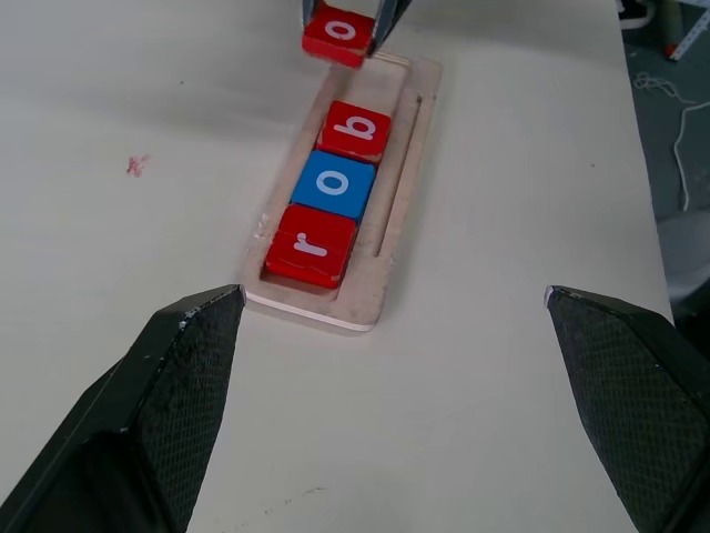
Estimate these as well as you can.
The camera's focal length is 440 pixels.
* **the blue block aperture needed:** 3.2 centimeters.
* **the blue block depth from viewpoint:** 19.8 centimeters.
